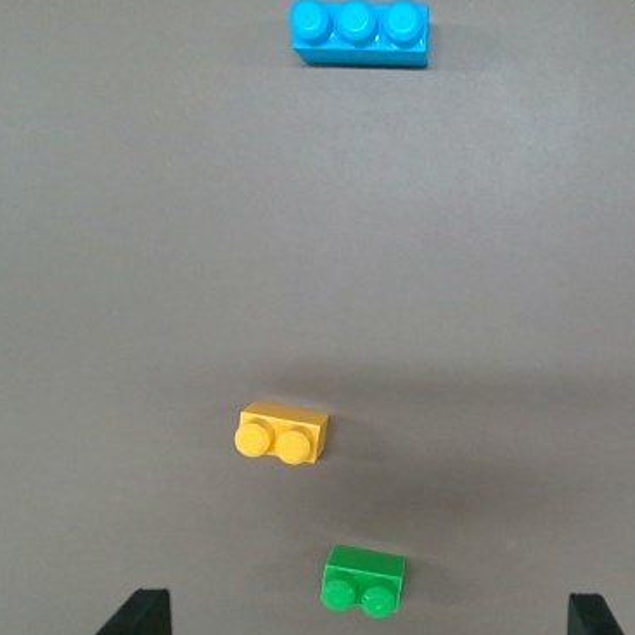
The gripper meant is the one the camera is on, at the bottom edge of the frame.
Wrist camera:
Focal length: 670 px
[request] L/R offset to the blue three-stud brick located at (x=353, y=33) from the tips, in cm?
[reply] 3.2 cm left
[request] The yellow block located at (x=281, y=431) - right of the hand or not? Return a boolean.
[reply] false
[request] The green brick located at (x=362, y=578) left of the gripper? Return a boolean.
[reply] true
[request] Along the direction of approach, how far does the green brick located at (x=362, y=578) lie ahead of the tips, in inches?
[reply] around 13.9 in
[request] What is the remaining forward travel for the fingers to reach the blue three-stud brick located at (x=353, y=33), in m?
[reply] around 0.312 m
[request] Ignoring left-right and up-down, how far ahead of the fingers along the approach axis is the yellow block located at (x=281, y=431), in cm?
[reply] around 34.5 cm
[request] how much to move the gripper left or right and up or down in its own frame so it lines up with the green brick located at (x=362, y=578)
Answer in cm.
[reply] 3.2 cm left, 14.7 cm down
